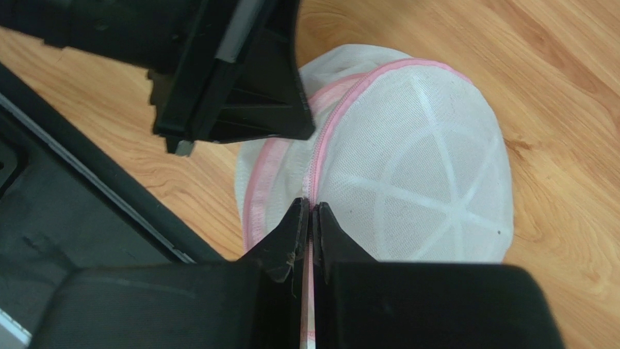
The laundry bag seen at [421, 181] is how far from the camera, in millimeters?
Maybe 184 mm.

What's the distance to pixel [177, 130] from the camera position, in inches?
5.4 in or so.

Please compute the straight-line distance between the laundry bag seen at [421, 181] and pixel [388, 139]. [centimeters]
It's about 3.1 cm.

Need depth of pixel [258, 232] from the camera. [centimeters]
I'd say 20.8 cm.

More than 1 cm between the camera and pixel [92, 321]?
yes

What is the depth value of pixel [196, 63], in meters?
About 0.119 m.

